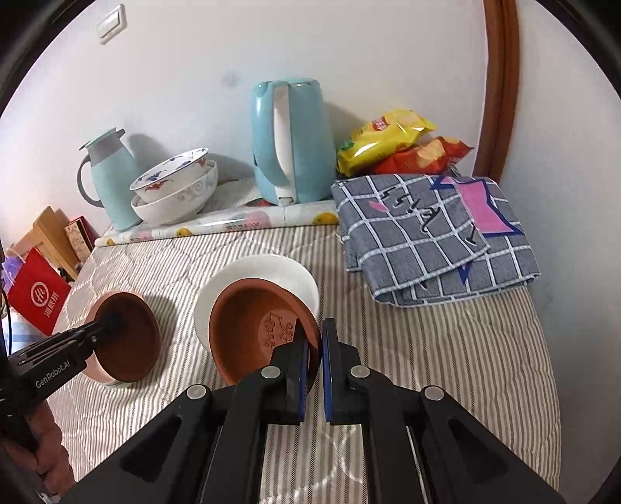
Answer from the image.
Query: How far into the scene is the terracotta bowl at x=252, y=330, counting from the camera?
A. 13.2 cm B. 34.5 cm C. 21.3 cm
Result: A. 13.2 cm
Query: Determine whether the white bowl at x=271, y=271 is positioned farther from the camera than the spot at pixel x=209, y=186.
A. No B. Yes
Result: A. No
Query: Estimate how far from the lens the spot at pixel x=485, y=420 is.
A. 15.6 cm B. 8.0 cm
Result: A. 15.6 cm
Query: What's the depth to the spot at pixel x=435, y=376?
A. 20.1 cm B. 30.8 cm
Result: A. 20.1 cm
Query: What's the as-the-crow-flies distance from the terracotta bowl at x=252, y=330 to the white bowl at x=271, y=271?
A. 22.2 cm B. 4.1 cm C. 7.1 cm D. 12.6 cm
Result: D. 12.6 cm
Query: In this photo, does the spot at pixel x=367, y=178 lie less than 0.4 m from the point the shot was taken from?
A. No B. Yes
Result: B. Yes
